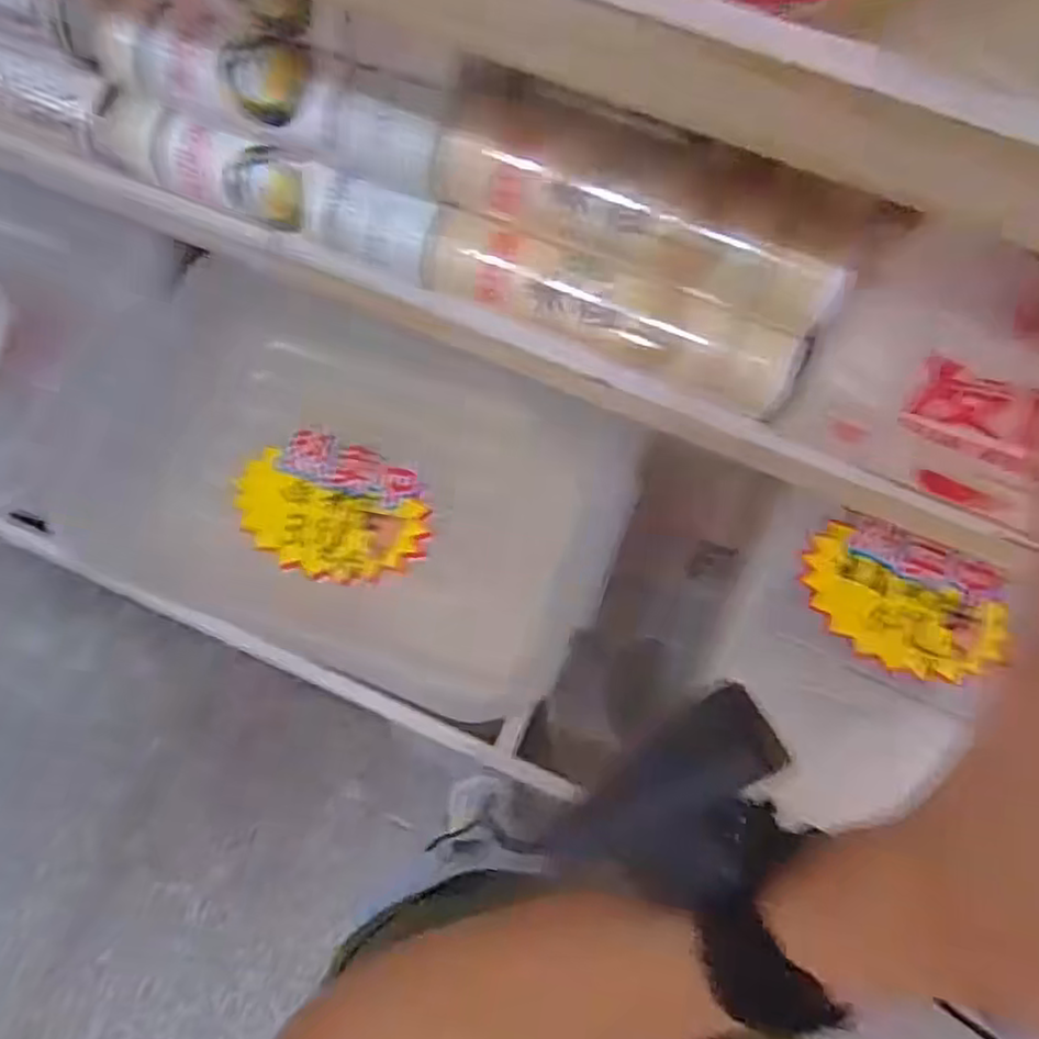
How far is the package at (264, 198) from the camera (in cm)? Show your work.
Opposite edges: (94, 121), (430, 246)
Physical size ≈ 25.3 cm
Size in the image = √((430 − 94)² + (246 − 121)²) = 358 px
Focal length ≈ 750 px
Depth = focal length × physical size / size in the image = 750 × 25.3 / 358 = 53.0 cm
